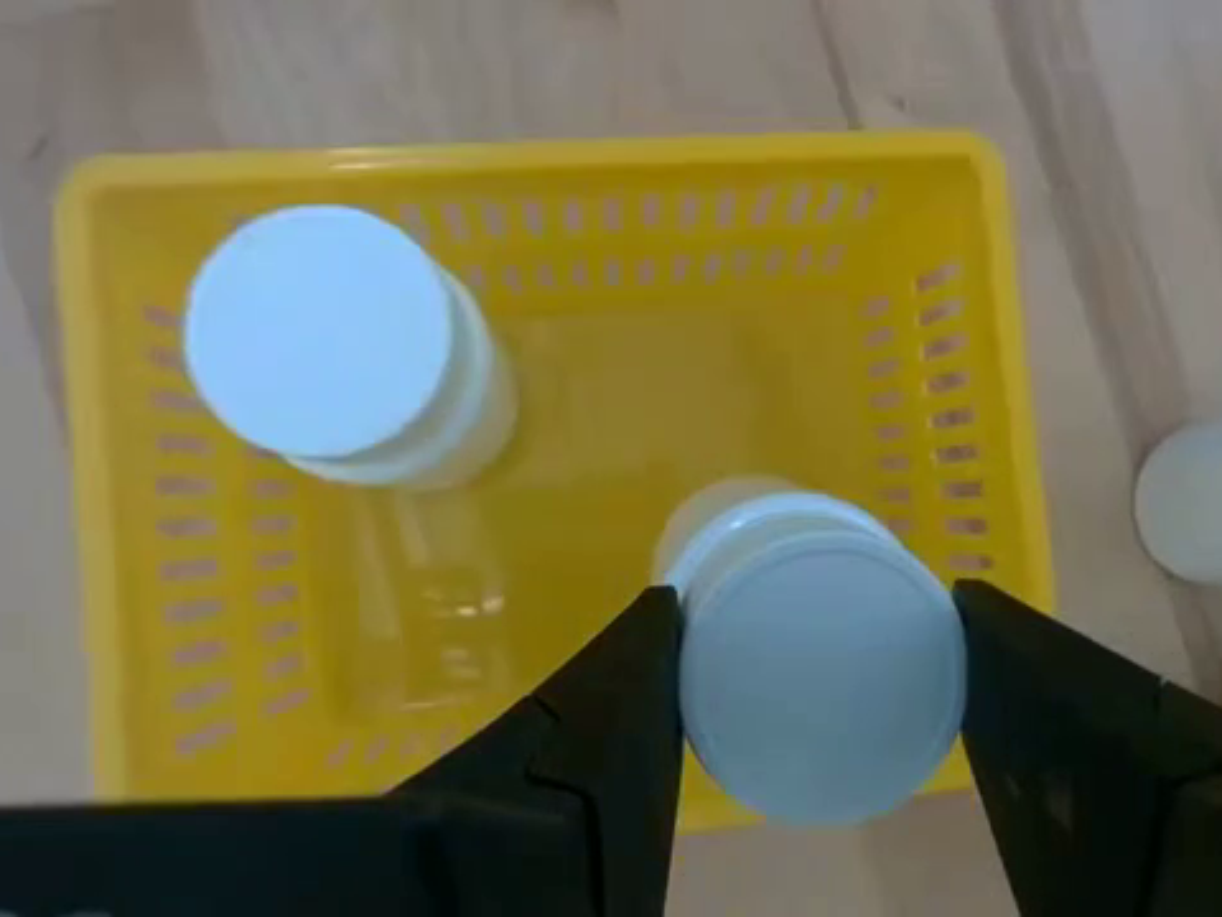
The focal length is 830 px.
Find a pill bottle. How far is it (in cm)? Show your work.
Position in the image: (818, 661)
Endpoints: (792, 492), (846, 822)
Size in the image = √((846 − 792)² + (822 − 492)²) = 334 px
True size ≈ 4.2 cm
Distance from the camera = focal length × true size ÷ size in the image = 830 × 4.2 ÷ 334 = 10.4 cm
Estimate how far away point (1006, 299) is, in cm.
13.7
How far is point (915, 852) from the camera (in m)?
0.194
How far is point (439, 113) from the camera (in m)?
0.185
